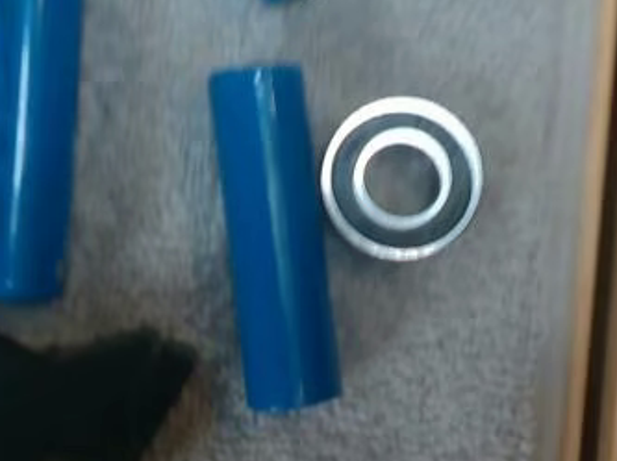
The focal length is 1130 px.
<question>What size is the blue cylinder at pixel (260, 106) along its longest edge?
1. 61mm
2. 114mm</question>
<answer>1</answer>
